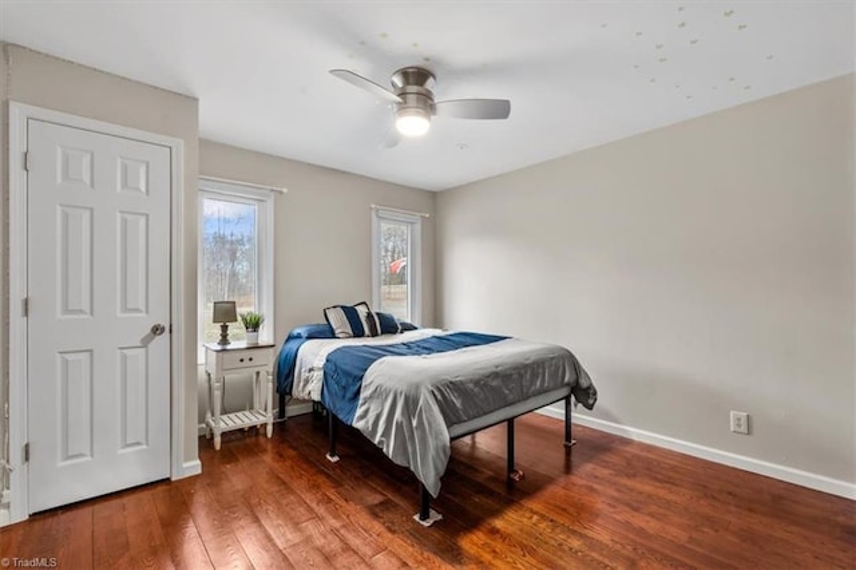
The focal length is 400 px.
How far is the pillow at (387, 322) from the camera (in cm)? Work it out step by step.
Opposite edges: (374, 312), (400, 332)
True size ≈ 31.0 cm
Size in the image = √((400 − 374)² + (332 − 312)²) = 33 px
Distance = focal length × true size ÷ size in the image = 400 × 31.0 ÷ 33 = 375.8 cm
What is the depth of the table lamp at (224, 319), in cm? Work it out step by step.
Opposite edges: (223, 300), (225, 346)
True size ≈ 35.5 cm
Size in the image = √((225 − 223)² + (346 − 300)²) = 46 px
Distance = focal length × true size ÷ size in the image = 400 × 35.5 ÷ 46 = 308.7 cm
